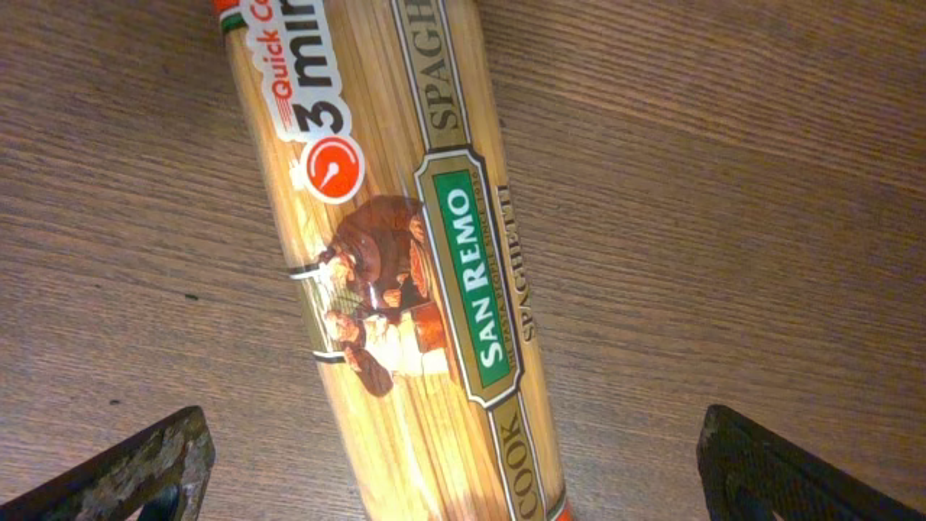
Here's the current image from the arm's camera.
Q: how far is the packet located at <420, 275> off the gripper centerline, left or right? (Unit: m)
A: left by 0.011 m
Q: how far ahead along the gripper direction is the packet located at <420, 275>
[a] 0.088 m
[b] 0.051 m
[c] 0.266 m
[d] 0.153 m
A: b
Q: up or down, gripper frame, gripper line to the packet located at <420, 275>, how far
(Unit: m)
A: up by 0.010 m
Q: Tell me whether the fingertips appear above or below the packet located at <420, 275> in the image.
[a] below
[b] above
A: a
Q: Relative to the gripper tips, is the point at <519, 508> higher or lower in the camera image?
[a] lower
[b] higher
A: a
